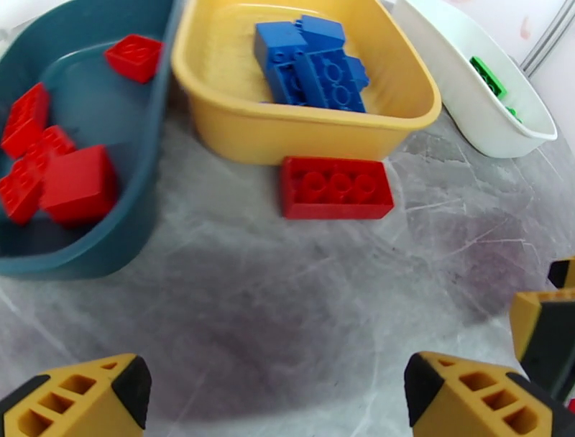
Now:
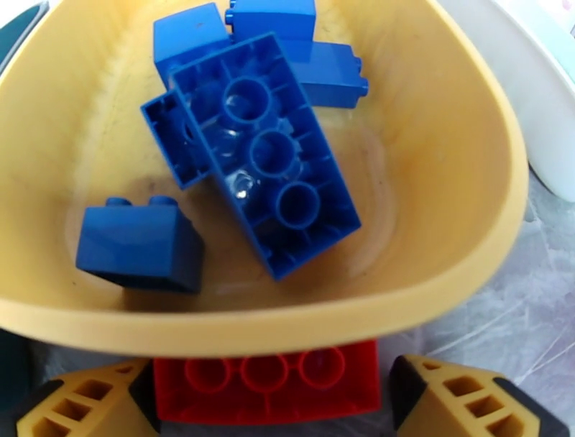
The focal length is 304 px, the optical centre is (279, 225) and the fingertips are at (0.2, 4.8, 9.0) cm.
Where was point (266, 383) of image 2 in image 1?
[342, 189]
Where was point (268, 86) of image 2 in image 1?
[340, 69]
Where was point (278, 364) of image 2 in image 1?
[346, 182]
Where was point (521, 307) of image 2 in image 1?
[460, 202]
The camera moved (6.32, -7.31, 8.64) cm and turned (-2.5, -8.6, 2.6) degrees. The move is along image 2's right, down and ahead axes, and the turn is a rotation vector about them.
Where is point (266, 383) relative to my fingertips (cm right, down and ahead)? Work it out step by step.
Match in image 1: (342, 189)
Lens distortion: too large to triangulate
Estimated depth ≈ 7.5 cm
Right of the camera ≈ -0.4 cm
Down from the camera ≈ 4.4 cm
From the fingertips = (right, down, depth) - fingertips = (-0.4, 4.4, 7.5) - (0.2, 4.8, 9.0) = (-0.6, -0.4, -1.5) cm
Between the fingers? maybe
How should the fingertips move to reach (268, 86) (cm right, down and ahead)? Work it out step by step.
Match in image 1: (340, 69)
Lens distortion: too large to triangulate
Estimated depth ≈ 8.1 cm
Right of the camera ≈ -0.3 cm
Down from the camera ≈ -4.0 cm
From the fingertips = (right, down, depth) - fingertips = (-0.3, -4.0, 8.1) - (0.2, 4.8, 9.0) = (-0.5, -8.8, -0.9) cm
Between the fingers? no
